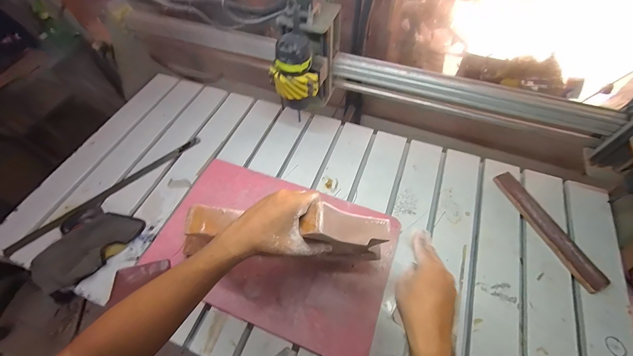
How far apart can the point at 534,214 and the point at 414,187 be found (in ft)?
0.925

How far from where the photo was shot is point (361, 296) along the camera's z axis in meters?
0.587

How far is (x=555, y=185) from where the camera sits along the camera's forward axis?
735 mm

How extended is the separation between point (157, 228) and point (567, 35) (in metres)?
2.695

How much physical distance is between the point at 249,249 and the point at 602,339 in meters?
0.704

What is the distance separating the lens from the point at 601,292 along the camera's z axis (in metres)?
0.580

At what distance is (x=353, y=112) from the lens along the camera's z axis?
94.6cm

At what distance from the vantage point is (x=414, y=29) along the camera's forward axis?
92.9 centimetres

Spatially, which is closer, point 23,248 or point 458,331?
point 458,331

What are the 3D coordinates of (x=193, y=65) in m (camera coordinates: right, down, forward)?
(-0.462, -0.421, 1.038)

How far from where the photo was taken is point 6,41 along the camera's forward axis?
1.174 m

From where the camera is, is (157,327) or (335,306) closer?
(157,327)

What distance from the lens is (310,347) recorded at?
547mm

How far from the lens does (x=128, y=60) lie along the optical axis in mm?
910

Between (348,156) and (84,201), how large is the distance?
0.717 metres

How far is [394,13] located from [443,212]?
0.807 meters

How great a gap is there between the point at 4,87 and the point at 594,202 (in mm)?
2060

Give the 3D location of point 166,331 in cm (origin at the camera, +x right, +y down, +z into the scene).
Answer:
(-19.2, 19.7, 35.5)

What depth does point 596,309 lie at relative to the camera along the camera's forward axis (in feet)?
1.865

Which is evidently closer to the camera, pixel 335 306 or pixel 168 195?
pixel 335 306

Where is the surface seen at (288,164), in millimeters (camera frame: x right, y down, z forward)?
(-80, -37, 788)

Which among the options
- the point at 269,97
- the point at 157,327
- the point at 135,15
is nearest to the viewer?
the point at 157,327

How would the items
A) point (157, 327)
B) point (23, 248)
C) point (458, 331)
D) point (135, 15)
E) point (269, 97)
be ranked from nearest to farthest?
point (157, 327)
point (458, 331)
point (23, 248)
point (135, 15)
point (269, 97)
